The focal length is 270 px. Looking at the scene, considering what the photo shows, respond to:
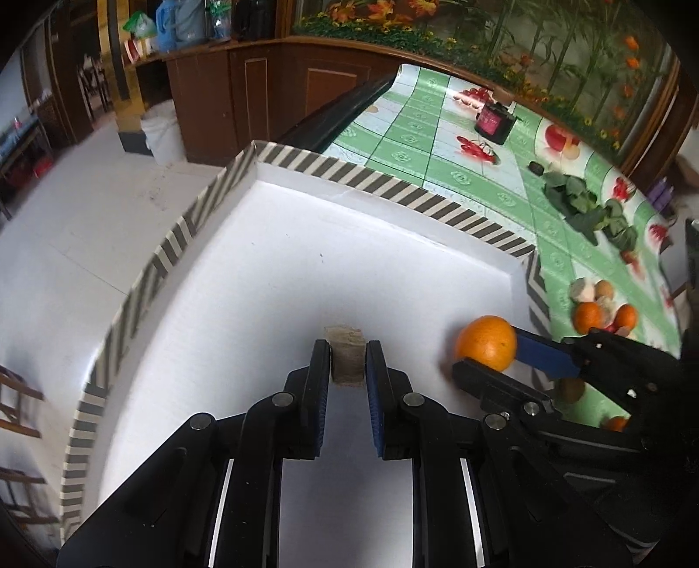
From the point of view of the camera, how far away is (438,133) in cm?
31.2

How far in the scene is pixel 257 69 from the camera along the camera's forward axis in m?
0.877

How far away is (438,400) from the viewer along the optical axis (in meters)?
0.134

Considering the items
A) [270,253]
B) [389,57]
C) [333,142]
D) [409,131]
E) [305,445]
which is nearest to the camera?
[305,445]

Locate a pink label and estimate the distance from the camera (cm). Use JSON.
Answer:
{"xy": [493, 121], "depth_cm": 31.0}

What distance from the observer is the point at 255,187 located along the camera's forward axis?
7.25 inches

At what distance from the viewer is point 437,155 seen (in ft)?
0.898

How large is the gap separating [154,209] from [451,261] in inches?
58.34

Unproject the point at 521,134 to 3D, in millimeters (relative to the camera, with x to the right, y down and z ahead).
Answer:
(331, -286, 370)

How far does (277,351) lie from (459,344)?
0.096 metres

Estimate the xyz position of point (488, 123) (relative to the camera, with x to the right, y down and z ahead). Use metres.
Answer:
(0.220, -0.251, 0.320)

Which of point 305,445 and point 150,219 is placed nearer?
point 305,445

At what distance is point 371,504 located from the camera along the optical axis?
3.98 inches

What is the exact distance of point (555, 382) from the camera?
0.146 meters

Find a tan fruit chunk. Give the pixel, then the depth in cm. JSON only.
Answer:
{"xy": [346, 359], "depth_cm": 11.7}

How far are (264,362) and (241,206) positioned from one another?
0.110m

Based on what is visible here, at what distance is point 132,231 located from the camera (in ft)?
3.386

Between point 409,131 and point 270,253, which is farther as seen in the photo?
point 409,131

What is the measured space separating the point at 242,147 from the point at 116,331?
1446mm
